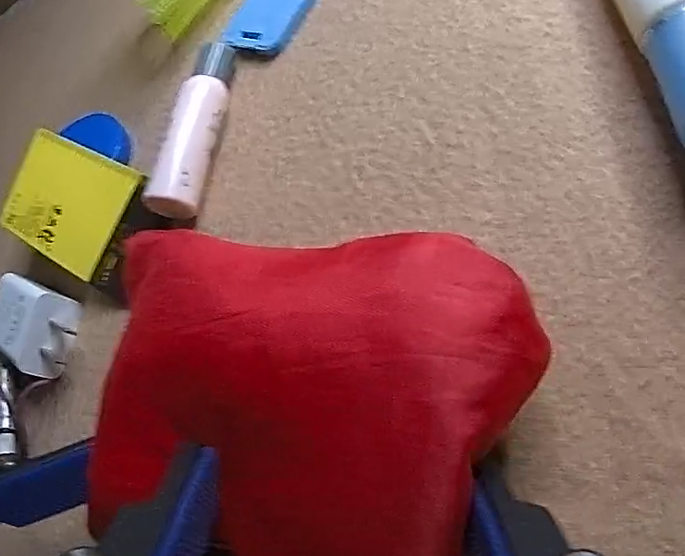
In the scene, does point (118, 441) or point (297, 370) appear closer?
point (297, 370)

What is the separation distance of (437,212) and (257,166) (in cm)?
7.6

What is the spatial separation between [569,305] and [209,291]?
88mm

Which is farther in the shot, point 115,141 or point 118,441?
point 115,141

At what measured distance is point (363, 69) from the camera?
0.636ft

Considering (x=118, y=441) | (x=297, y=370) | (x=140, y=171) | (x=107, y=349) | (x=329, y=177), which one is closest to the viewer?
(x=297, y=370)

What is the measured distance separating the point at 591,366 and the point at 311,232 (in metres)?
0.096

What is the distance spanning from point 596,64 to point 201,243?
0.407 feet

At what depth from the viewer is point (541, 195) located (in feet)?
0.484

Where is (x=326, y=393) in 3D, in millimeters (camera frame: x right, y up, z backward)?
(-3, -22, -104)

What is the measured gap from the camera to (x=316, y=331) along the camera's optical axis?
10.8 cm

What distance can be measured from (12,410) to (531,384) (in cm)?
23.4

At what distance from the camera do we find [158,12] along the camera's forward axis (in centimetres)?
23.1

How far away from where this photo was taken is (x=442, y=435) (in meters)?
0.095

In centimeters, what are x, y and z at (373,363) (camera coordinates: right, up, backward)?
(0.6, -1.5, -10.1)

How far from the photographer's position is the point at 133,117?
265mm

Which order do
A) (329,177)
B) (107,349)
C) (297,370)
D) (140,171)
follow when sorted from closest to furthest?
(297,370)
(329,177)
(107,349)
(140,171)

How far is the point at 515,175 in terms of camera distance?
15.3 cm

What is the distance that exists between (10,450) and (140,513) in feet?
0.609

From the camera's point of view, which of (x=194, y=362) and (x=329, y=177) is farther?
(x=329, y=177)

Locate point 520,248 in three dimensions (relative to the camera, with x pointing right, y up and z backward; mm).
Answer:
(47, 8, -146)

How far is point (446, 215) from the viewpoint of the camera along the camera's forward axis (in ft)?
0.526

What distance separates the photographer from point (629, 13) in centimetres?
12.5
